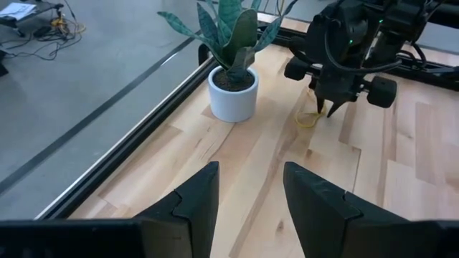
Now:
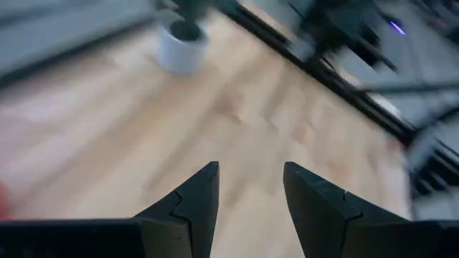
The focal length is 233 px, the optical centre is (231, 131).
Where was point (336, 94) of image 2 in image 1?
[429, 84]
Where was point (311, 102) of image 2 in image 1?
[397, 104]
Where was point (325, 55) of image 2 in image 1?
[399, 45]
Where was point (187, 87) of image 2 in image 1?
[248, 132]
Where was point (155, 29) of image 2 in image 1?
[207, 84]
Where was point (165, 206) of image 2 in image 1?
on the gripper
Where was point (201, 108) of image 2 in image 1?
[267, 150]
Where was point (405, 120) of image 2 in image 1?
out of view
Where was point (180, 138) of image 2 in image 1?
[252, 190]
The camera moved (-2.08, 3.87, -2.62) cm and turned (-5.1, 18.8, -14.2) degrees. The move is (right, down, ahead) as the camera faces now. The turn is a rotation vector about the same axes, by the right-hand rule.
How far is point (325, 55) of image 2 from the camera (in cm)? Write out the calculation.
In image 1: (399, 45)
Lens distortion: small
Corrected for the turn = (399, 45) rotated by (5.1, -18.8, 14.2) degrees = (321, 67)
Disparity in y = 67 - 55 = 12 px
Pixels from centre = 67 - 131 = -64 px
Depth = (focal length * move down - pixels from centre * move ahead) / disparity = (233 * 3.87 - (-64) * (-2.62)) / 12 = (901.71 - 167.68) / 12 = 734.03 / 12 = 61.2 cm
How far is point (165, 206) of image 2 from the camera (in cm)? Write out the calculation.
In image 1: it moves with the camera, so can't triangulate
Depth by eye ≈ 6.3 cm
